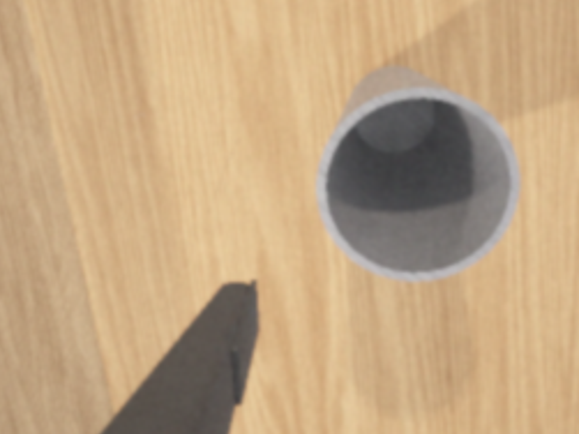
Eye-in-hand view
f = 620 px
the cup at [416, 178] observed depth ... 26.7 cm.
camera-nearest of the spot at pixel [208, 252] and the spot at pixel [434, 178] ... The spot at pixel [434, 178].
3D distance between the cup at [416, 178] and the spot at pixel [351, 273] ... 8.2 cm.
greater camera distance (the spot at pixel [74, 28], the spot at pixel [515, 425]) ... The spot at pixel [515, 425].
